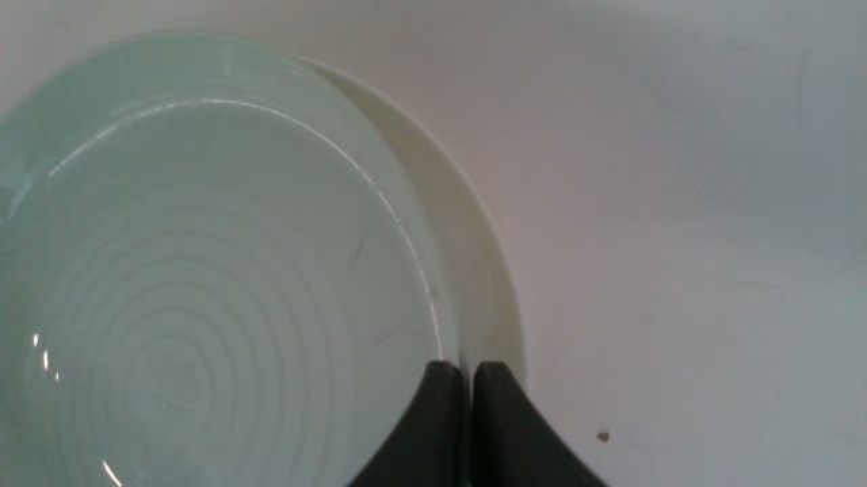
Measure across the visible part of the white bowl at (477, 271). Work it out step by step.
Real size: about 10.2 cm
Opposite edges: (368, 87), (525, 382)
Size in pixels = sqrt((525 - 368)^2 + (382 - 87)^2) = 334 px
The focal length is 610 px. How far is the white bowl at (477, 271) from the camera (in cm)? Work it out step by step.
Distance from the camera = focal length * real size / size in pixels = 610 * 10.2 / 334 = 18.6 cm
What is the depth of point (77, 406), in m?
0.20
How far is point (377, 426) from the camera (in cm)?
18.1
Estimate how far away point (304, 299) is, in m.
0.19
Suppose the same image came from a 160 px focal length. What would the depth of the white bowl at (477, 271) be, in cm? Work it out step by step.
Distance from the camera = focal length * real size / size in pixels = 160 * 10.2 / 334 = 4.9 cm
